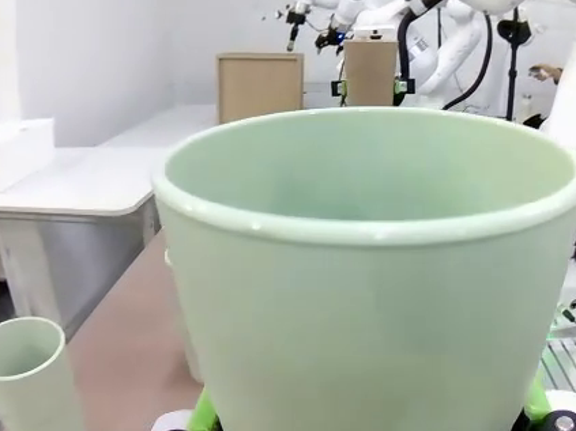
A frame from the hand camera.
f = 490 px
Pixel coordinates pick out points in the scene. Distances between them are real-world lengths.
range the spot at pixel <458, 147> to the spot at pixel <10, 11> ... 2.03 metres.
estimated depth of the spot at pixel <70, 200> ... 1.16 metres.
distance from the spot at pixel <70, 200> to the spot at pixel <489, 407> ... 1.23 metres.
